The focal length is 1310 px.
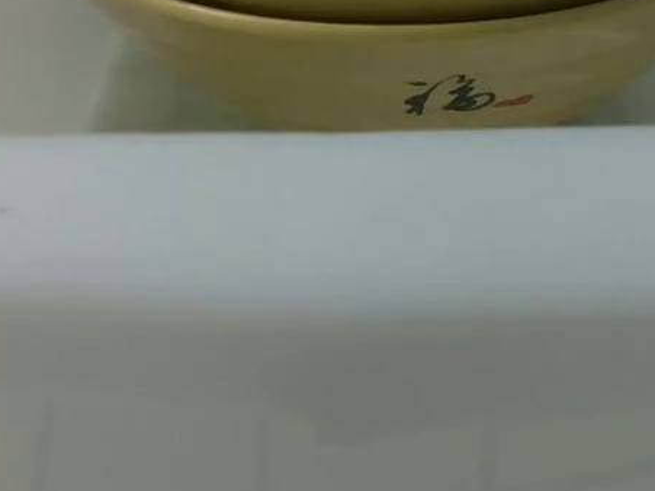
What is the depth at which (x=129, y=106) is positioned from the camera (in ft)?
1.385

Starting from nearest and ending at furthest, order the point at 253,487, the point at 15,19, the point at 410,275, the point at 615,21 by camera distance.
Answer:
the point at 410,275, the point at 253,487, the point at 615,21, the point at 15,19

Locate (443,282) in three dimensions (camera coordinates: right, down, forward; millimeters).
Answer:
(11, 4, 126)

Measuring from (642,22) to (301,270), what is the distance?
0.204 m

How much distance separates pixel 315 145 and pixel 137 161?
0.062ft

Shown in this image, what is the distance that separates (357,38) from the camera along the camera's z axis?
0.298m

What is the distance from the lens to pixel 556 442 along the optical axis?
158mm

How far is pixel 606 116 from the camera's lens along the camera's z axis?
0.415 meters

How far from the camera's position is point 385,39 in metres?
0.297

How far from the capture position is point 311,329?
12.7 cm

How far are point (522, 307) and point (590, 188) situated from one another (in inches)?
0.67

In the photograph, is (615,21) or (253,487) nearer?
(253,487)

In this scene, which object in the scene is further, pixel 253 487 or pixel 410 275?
pixel 253 487

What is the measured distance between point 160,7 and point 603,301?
21.0cm

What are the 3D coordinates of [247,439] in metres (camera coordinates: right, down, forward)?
(-0.010, 0.024, 0.163)

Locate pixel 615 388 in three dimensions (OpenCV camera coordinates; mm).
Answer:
(28, 14, 128)

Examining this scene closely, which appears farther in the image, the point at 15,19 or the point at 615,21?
the point at 15,19

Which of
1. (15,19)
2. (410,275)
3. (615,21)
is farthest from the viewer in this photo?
(15,19)

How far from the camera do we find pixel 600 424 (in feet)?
0.509

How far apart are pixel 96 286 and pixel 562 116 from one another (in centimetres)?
23.8

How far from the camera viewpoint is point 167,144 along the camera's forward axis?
0.144 meters

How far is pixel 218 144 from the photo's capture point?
0.143 meters

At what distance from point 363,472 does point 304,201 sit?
0.046 metres
